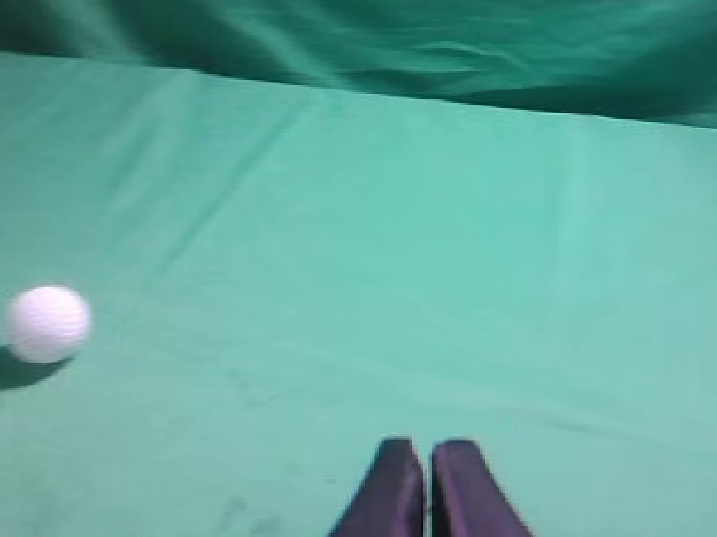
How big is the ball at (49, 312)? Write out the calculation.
Real span ≈ 4.0 cm
Opposite edges: (49, 286), (49, 362)
Span in pixels = 362 − 286 = 76 px
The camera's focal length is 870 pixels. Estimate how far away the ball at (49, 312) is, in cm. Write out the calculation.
Depth = focal length × real span / span in pixels = 870 × 4.0 / 76 = 45.8 cm
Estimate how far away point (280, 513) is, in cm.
39.4
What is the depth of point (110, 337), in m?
0.489
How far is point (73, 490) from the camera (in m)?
0.406
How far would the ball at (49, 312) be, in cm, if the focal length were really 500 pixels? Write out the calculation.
Depth = focal length × real span / span in pixels = 500 × 4.0 / 76 = 26.3 cm
